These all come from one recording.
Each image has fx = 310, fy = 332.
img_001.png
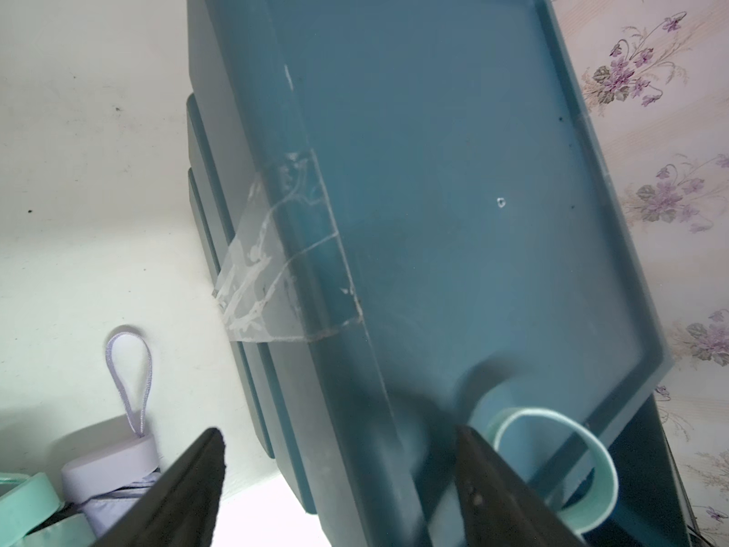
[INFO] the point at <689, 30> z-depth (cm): 49.6
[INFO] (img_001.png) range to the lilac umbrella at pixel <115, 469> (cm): 20.2
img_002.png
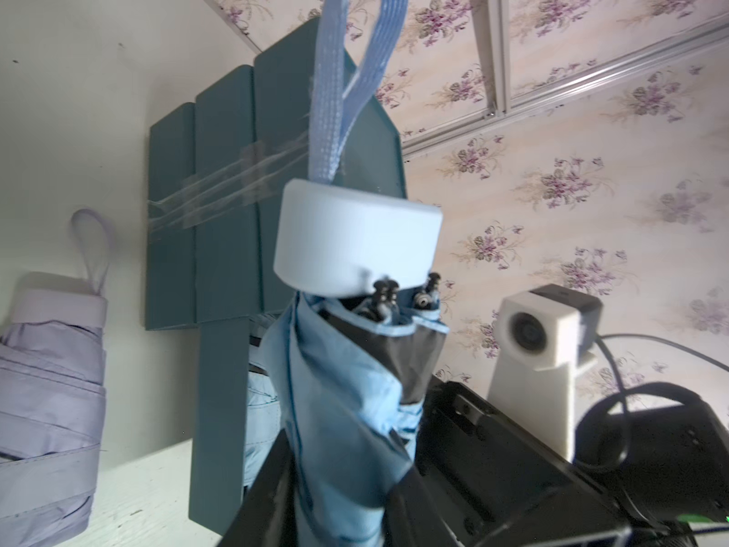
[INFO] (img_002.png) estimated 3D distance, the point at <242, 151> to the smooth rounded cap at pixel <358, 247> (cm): 23.1
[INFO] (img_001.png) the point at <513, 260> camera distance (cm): 13.2
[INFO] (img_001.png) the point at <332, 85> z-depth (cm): 9.8
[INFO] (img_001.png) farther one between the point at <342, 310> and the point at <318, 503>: point at <318, 503>
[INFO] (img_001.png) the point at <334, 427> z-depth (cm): 8.5
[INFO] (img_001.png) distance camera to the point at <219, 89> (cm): 9.7
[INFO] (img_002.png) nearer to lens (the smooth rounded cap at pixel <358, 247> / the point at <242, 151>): smooth rounded cap at pixel <358, 247>
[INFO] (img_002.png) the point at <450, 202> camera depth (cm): 90.5
